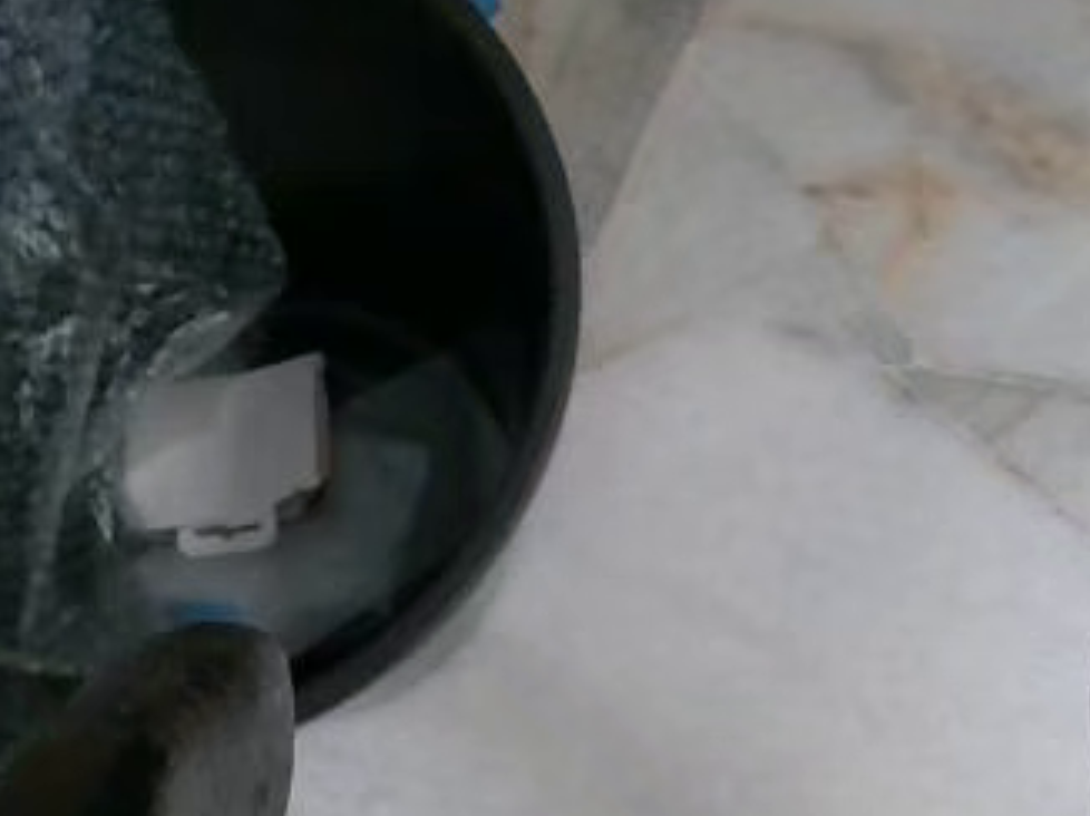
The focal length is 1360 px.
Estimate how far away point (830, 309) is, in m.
0.661
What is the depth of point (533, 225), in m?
0.420
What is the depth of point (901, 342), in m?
0.658
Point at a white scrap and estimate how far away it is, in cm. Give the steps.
Pixel: (229, 449)
Edges: (213, 376), (242, 551)
Size in the image = √((242 - 213)² + (551 - 376)²) = 177 px
Actual size ≈ 8.3 cm
Depth = focal length · actual size / size in the image = 1360 · 8.3 / 177 = 63.8 cm
